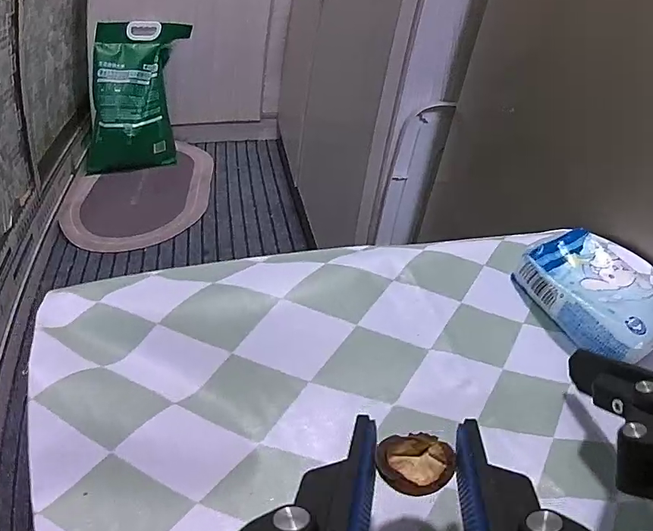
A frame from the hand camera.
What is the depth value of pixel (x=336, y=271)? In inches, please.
Roughly 7.8 inches from the viewpoint.
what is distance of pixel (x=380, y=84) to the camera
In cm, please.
Pixel (x=380, y=84) sits about 52.0 centimetres away.
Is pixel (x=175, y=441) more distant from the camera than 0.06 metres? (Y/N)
Y
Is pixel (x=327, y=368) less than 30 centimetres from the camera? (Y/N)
Y
